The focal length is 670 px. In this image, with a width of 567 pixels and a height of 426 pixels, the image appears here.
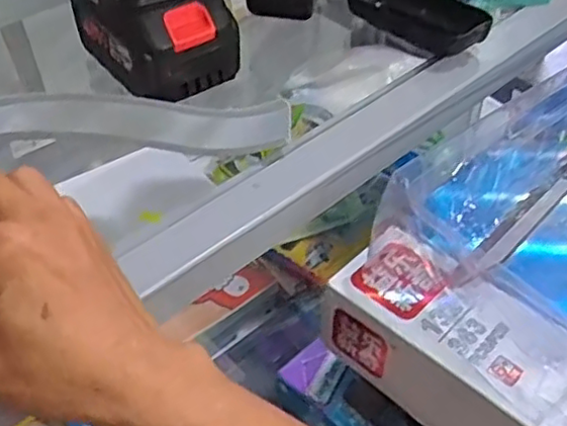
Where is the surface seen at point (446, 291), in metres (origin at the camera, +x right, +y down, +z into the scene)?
(0.098, 0.047, 0.405)

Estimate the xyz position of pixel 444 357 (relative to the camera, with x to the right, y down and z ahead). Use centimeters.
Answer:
(9.0, 8.1, 37.7)

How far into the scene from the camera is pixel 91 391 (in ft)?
0.880

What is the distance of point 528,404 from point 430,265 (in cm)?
10.4

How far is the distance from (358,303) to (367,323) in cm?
1.3

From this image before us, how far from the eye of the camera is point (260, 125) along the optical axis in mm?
421

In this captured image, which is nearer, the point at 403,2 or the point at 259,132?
the point at 259,132

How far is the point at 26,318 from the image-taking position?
264mm

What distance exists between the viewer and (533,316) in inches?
15.43

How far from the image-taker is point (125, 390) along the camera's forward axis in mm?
270

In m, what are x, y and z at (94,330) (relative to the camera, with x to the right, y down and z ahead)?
(-0.076, 0.047, 0.274)

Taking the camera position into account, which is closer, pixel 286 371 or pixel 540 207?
pixel 540 207

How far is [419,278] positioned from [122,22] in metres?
0.246

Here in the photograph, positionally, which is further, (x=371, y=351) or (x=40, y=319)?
(x=371, y=351)

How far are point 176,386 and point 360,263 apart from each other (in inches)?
6.59

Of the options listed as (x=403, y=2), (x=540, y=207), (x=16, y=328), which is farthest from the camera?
(x=403, y=2)

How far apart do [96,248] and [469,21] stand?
1.128ft

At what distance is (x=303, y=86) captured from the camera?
0.947 meters

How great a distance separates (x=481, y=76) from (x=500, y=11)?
8.1cm

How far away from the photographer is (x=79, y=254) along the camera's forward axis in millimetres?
286

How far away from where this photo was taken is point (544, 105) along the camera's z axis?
49.4 centimetres

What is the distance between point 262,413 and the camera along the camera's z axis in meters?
0.292

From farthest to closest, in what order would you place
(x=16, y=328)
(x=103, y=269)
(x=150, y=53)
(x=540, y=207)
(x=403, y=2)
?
1. (x=403, y=2)
2. (x=540, y=207)
3. (x=150, y=53)
4. (x=103, y=269)
5. (x=16, y=328)
